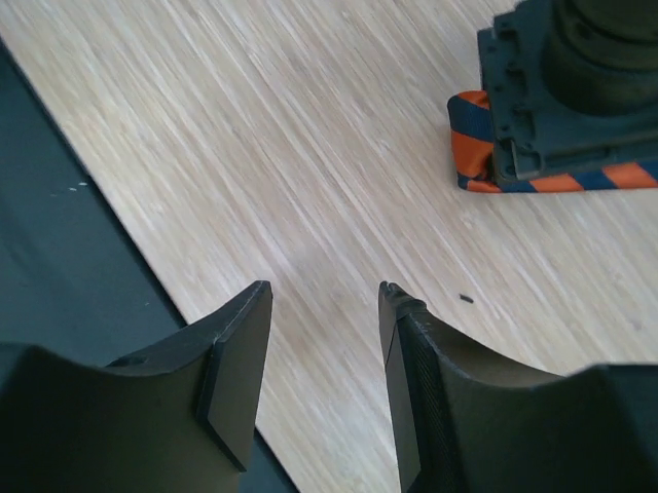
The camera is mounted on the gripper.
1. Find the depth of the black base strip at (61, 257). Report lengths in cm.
24 centimetres, roughly.
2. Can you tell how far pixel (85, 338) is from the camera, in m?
0.24 metres or so.
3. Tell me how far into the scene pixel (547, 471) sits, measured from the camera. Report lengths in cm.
About 4 centimetres from the camera.
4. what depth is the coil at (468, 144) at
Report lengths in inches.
Roughly 9 inches from the viewpoint.
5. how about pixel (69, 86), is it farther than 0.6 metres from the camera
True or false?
false
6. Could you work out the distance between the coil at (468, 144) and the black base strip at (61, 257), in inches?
Approximately 10 inches.
